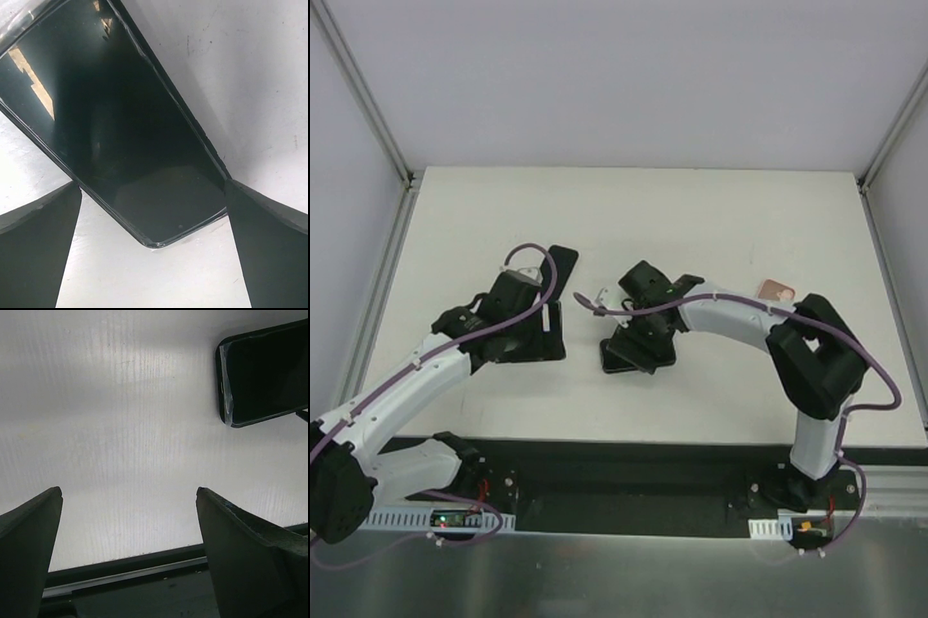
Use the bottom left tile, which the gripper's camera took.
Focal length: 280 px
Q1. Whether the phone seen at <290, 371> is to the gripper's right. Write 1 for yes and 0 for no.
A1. 1

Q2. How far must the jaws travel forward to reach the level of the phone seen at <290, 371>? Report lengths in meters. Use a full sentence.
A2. Counting only the direction the gripper points, the phone seen at <290, 371> is ahead of the jaw tips by 0.126 m.

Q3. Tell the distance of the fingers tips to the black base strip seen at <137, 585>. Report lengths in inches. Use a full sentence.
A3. The distance separating the black base strip seen at <137, 585> from the fingertips is 7.6 in.

